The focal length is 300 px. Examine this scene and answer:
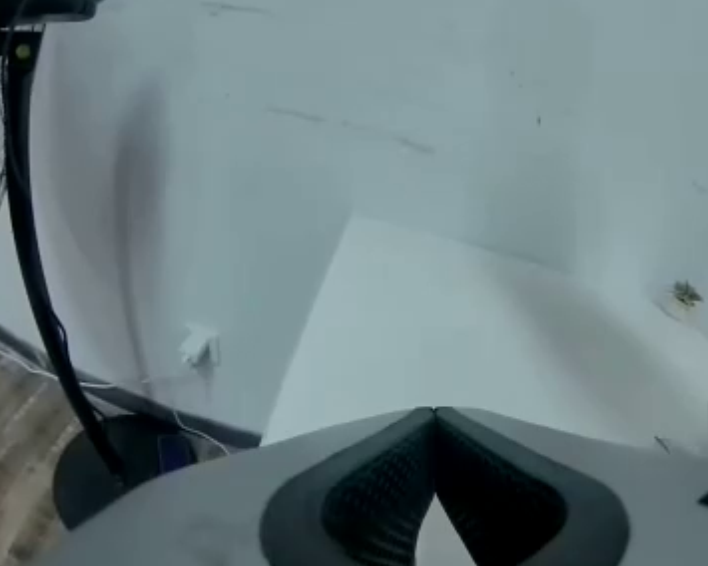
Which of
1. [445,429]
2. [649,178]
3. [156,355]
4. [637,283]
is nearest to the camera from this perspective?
[445,429]

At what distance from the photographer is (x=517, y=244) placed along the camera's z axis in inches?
19.35

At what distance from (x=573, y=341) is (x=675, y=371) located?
174 millimetres

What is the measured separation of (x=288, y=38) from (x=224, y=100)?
0.14 metres

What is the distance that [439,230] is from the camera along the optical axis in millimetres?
496

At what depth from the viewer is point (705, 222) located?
403 mm

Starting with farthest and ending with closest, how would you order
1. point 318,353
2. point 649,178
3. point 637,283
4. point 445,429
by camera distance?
1. point 637,283
2. point 649,178
3. point 318,353
4. point 445,429

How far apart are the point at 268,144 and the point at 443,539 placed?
0.52 metres

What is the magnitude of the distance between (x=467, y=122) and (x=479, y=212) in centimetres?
15.3

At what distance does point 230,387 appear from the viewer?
2.329 ft

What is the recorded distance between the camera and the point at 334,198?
0.49 metres

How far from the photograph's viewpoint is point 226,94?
16.98 inches

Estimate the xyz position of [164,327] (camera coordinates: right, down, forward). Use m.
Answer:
(-0.425, 0.101, 0.652)

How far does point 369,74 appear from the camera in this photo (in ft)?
1.31

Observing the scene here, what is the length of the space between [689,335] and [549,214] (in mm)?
389

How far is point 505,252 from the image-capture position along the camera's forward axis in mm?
499

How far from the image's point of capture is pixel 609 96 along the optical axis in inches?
13.66

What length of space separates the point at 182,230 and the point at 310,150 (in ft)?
0.93

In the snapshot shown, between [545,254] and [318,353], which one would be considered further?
[545,254]

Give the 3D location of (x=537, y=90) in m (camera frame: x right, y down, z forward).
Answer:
(0.283, -0.316, 0.370)

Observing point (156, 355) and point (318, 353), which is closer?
point (318, 353)

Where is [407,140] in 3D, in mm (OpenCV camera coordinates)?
(78, -224, 437)

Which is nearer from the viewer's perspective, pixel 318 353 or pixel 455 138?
pixel 318 353
